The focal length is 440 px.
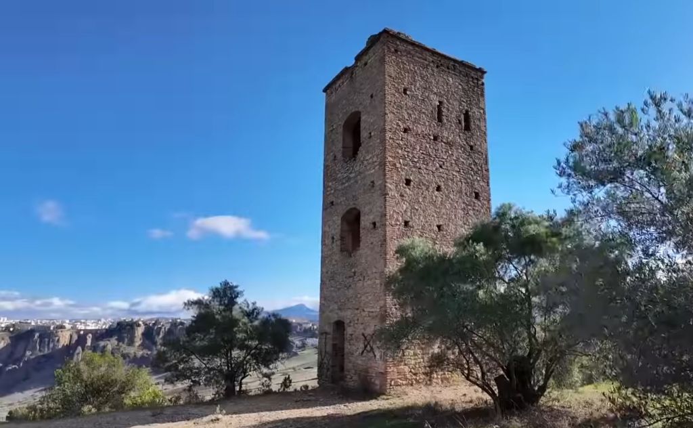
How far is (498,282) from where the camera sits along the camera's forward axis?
7766 millimetres

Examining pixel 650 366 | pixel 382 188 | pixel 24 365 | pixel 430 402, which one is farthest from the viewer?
pixel 24 365

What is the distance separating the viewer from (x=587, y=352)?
6.48m

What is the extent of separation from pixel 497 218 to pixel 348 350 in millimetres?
5792

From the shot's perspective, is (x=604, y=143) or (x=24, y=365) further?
(x=24, y=365)

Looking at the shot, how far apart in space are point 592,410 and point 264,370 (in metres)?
9.73

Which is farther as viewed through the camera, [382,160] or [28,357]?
[28,357]

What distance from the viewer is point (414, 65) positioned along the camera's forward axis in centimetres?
1334

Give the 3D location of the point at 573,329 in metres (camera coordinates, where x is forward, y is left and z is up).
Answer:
(5.47, -2.83, -1.44)

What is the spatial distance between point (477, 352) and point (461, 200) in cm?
598

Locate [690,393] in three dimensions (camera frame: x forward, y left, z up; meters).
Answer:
(4.43, -3.48, -1.81)

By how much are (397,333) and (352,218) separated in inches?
237

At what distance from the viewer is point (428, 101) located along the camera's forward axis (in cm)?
1341

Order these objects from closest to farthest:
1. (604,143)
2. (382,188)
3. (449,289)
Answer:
(604,143)
(449,289)
(382,188)

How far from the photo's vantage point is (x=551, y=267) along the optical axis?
24.0ft

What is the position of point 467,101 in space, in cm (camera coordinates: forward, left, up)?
(1427, -393, 367)

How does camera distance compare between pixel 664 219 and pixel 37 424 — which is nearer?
pixel 664 219

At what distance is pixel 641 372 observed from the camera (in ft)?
14.7

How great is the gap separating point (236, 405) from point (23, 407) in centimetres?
917

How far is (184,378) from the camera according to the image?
13.1 meters

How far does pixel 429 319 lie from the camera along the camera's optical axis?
760 centimetres

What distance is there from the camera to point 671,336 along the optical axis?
429 cm

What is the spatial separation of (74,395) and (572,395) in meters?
13.5
